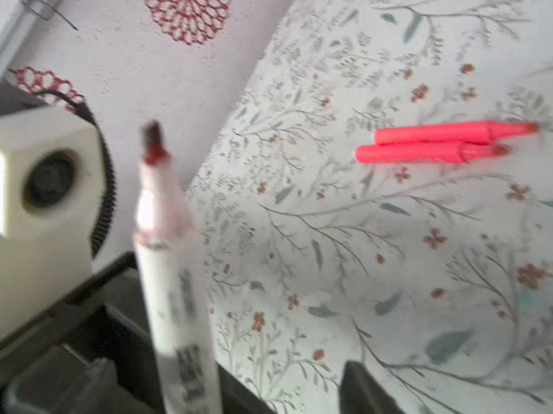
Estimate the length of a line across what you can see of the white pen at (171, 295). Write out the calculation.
Actual span: about 1.4 cm
Opposite edges: (145, 300), (204, 290)
Span in pixels = sqrt((204 - 145)^2 + (300 - 290)^2) = 60 px
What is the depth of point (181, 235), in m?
0.074
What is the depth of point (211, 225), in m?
0.527
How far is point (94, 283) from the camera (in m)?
0.150
